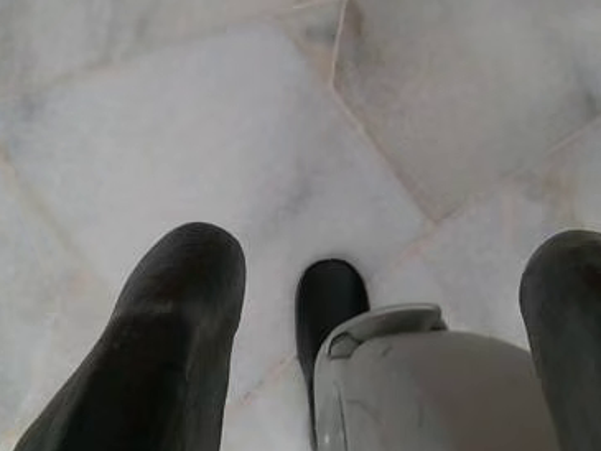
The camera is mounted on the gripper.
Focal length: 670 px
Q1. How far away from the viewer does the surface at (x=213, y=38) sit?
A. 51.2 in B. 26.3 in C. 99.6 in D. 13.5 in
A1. B

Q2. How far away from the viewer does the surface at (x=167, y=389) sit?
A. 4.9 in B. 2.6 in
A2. B

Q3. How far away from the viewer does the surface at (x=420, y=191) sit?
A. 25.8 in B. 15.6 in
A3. A

